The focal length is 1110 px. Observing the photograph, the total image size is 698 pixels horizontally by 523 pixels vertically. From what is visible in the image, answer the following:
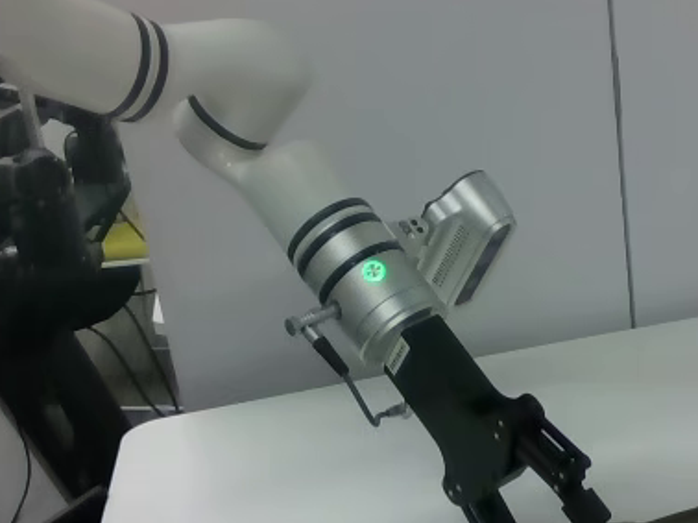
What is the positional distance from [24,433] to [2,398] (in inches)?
2.88

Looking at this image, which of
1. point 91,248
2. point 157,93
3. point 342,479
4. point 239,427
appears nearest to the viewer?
point 157,93

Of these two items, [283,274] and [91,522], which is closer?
[91,522]

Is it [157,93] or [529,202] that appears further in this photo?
[529,202]

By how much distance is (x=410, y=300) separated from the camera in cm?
59.4

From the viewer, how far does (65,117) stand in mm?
2201

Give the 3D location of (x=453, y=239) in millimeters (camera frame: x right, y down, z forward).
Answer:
(59, -13, 635)

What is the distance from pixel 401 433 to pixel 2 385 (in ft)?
4.362

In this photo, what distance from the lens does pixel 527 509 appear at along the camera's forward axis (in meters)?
0.681

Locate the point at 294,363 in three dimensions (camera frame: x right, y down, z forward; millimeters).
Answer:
(-47, 87, 959)

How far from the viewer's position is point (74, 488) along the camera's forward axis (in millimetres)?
2074

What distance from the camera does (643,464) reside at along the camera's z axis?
27.78 inches

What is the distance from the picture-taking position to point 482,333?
954mm

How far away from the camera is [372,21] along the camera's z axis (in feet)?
2.817

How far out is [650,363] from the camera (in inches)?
33.77

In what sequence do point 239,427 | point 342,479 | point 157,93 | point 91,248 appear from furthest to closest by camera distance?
point 91,248, point 239,427, point 342,479, point 157,93

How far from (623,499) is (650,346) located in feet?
0.806

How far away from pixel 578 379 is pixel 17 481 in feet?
4.636

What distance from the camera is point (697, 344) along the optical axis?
0.878m

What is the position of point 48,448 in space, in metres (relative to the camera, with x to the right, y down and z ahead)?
(-0.533, 0.334, 2.033)

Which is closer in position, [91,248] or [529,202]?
[529,202]

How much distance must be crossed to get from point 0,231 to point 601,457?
4.115 feet

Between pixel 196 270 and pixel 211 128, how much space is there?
1.017 ft
